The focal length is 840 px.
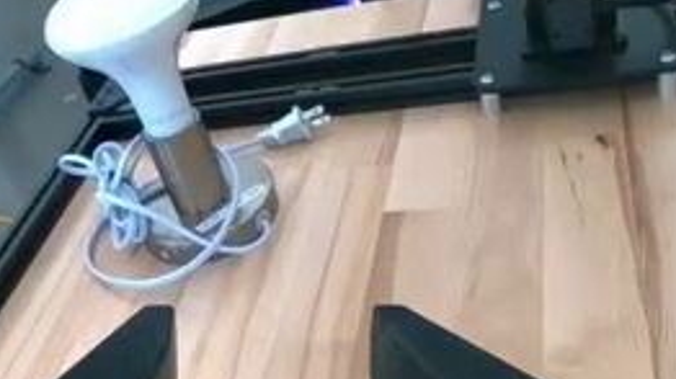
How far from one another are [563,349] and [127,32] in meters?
0.275

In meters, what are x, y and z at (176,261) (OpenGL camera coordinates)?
(-0.104, -0.046, -0.528)

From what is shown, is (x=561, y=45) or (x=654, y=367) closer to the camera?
(x=654, y=367)

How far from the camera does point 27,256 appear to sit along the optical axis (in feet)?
1.862

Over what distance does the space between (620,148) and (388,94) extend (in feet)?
0.540

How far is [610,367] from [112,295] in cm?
29.1

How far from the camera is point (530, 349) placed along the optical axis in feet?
1.378

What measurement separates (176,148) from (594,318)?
256 mm

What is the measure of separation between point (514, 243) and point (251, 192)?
0.547 ft

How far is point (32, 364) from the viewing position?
483mm

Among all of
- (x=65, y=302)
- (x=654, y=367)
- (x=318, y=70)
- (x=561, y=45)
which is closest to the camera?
(x=654, y=367)

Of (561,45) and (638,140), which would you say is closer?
(638,140)

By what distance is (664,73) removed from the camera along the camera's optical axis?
55.0cm

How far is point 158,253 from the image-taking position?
533mm

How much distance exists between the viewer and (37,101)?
9.408 feet

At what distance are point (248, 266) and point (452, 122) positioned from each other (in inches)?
7.05

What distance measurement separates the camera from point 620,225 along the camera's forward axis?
47.5 centimetres

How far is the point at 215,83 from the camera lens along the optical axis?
69.4cm

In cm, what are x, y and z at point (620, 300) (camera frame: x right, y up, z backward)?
(13.5, -5.4, -43.3)

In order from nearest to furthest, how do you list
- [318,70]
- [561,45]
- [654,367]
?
[654,367], [561,45], [318,70]

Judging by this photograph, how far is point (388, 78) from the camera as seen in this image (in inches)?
24.93

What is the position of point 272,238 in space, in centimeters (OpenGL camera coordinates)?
(-4.3, -3.1, -53.1)
